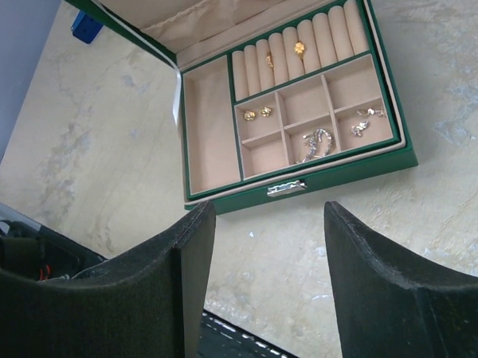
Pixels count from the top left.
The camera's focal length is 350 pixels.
- gripper to the green leather-textured box at (292, 125): go left or go right? Tell me briefly.
- The answer is right.
- Compute the distance along the gripper's forward axis from the finger tips to the green leather-textured box at (292, 125). Tell me briefly.
- Around 158 millimeters to go.
